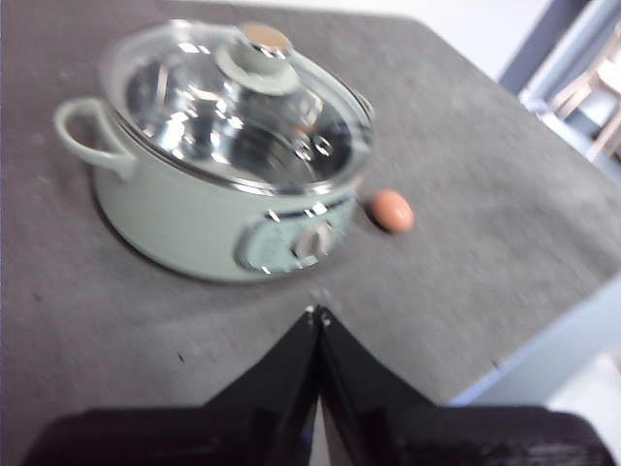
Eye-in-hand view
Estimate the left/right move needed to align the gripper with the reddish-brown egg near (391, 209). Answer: From here, 3.6 in to the right.
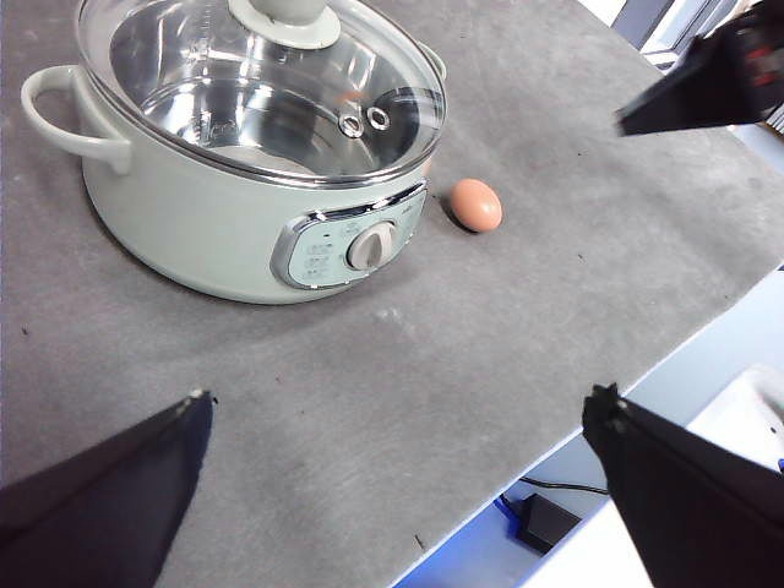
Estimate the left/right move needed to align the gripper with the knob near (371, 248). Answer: From here, 0.8 in to the left.
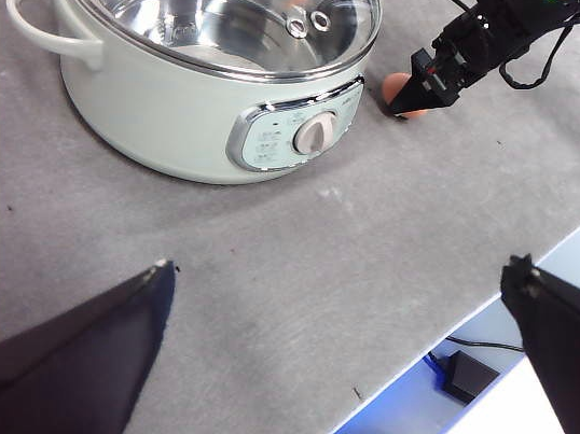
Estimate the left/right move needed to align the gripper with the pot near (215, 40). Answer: From here, 4.9 in to the left.
